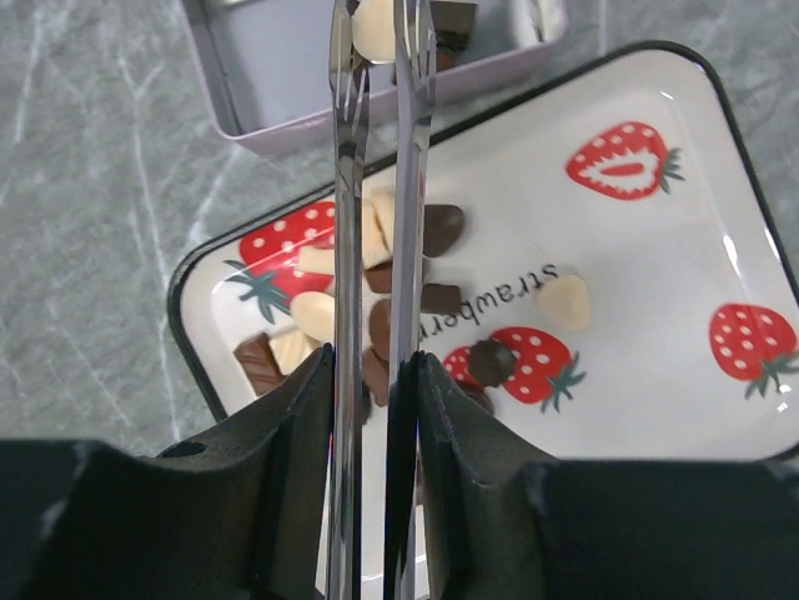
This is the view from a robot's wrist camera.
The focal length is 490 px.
> Would the white strawberry-print tray near (612, 178) get closer to the centre if the camera's view shifted left?
a) yes
b) no
b)
> If the camera had to dodge the white strawberry-print tray near (612, 178), which way should it dodge, left or right?
a) right
b) left
b)
